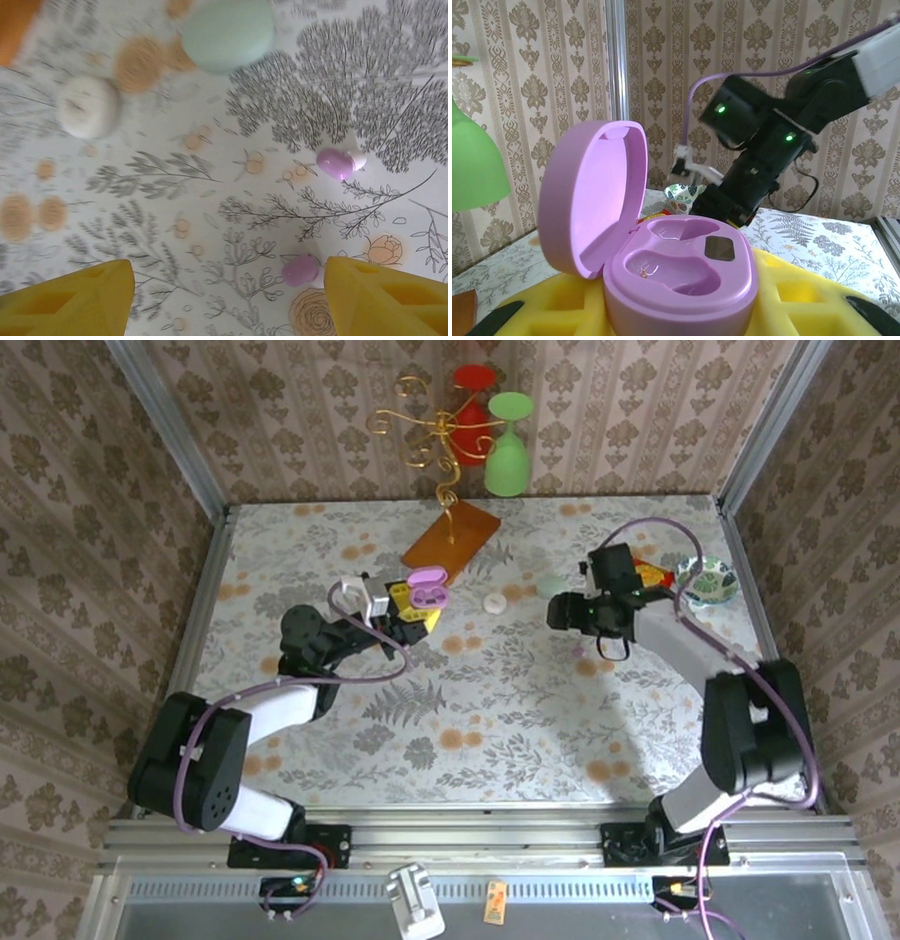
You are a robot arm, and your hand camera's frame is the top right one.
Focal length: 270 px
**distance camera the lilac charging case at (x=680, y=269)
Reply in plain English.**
From the viewpoint of this photo, the lilac charging case at (x=680, y=269) is 0.073 metres away.

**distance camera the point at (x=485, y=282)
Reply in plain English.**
From the viewpoint of this photo, the point at (x=485, y=282) is 0.445 metres away.

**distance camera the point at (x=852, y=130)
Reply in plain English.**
From the viewpoint of this photo, the point at (x=852, y=130) is 0.643 metres away.

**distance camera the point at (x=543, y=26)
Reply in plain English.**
From the viewpoint of this photo, the point at (x=543, y=26) is 0.583 metres away.

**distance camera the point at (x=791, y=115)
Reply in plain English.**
From the viewpoint of this photo, the point at (x=791, y=115) is 0.295 metres away.

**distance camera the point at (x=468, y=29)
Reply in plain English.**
From the viewpoint of this photo, the point at (x=468, y=29) is 0.452 metres away.

